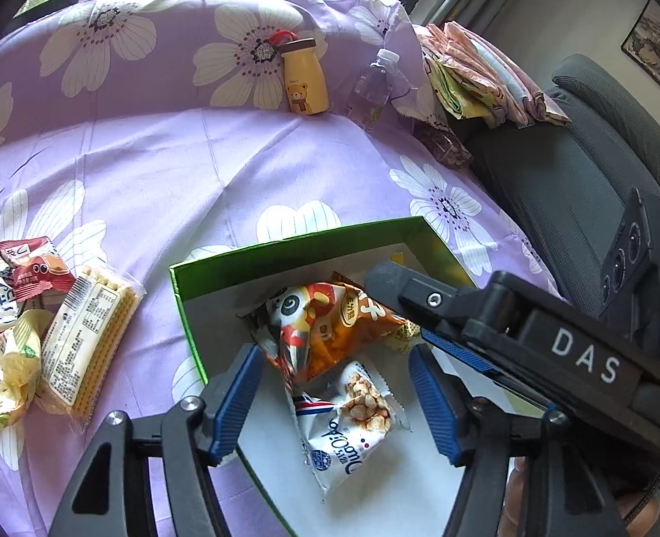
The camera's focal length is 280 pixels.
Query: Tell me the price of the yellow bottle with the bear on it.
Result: I can't tell the price of the bottle from this photo.
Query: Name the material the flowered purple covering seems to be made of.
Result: Fabric
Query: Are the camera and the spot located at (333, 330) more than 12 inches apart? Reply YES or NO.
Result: NO
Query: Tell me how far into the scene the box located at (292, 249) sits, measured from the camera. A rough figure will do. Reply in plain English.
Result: Depth: 7 inches.
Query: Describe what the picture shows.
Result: A black gripper with blue pads is held over an open green-edged box containing snack packets, on a purple flowered cloth with more snacks and two bottles around it.
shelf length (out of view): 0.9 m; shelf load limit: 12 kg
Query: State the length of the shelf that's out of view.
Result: 0.9 m
